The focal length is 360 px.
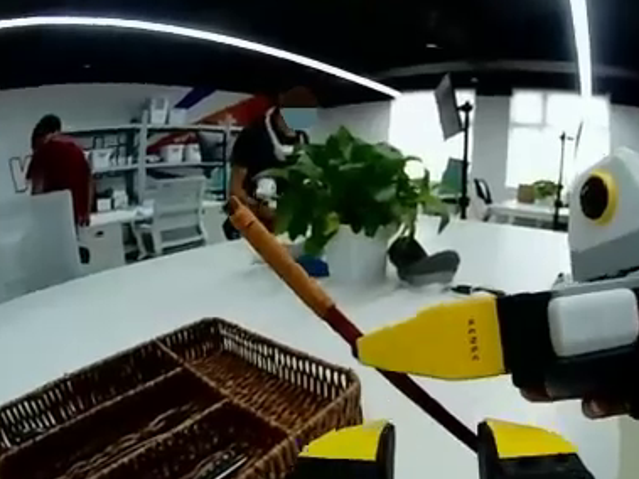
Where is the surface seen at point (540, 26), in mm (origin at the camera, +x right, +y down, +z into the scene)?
(1967, -2220, 2571)

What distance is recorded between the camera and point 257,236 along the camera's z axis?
0.137 m

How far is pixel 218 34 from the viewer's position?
3.114 meters

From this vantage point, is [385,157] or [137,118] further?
[137,118]

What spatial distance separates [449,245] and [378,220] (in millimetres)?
575

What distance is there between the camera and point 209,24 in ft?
9.718

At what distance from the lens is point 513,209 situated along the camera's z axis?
2.918 m

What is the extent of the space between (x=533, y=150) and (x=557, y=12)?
2315 millimetres

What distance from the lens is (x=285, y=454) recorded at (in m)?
0.219

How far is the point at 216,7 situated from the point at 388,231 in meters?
3.061

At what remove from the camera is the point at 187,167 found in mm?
4190

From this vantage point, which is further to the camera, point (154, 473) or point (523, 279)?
point (523, 279)

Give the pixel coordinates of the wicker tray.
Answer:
(171, 432)

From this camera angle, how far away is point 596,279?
13.5 centimetres

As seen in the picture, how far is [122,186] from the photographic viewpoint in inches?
150.34

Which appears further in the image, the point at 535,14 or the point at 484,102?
the point at 484,102

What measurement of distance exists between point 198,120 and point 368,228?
4.364m

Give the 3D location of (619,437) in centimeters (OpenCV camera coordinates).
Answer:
(27.4, 19.1, 20.9)
